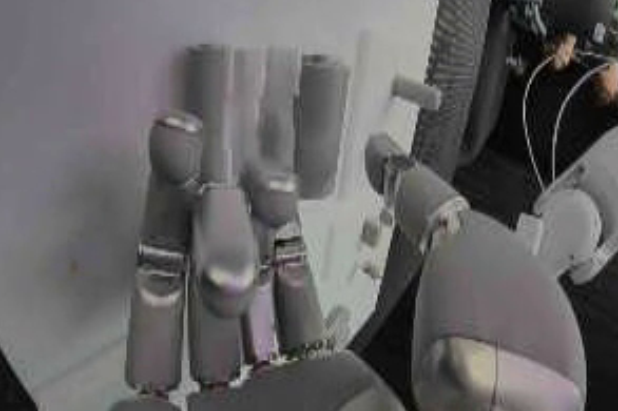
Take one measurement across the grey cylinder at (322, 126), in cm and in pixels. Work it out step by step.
Real size ≈ 2.4 cm
Edge pixels: (296, 124), (342, 129)
Size in pixels = √((342 - 296)² + (129 - 124)²) = 46 px
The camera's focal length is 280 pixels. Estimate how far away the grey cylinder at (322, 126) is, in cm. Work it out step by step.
Depth = focal length × real size / size in pixels = 280 × 2.4 / 46 = 14.6 cm
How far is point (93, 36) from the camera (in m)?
0.070
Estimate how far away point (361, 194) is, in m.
0.268
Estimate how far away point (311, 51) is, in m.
0.156
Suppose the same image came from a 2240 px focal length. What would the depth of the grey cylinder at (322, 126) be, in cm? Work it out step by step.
Depth = focal length × real size / size in pixels = 2240 × 2.4 / 46 = 116.9 cm
